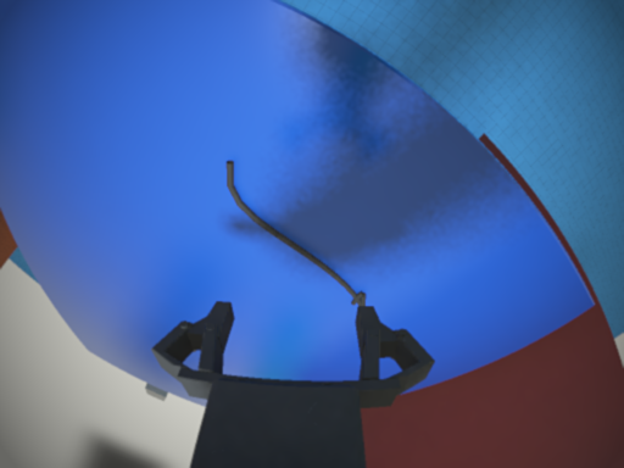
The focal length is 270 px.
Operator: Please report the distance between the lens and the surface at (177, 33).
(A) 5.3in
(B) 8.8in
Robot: A
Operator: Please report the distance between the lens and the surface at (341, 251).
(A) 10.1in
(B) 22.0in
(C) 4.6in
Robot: A
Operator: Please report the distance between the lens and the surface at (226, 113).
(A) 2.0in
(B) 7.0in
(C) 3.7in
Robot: B
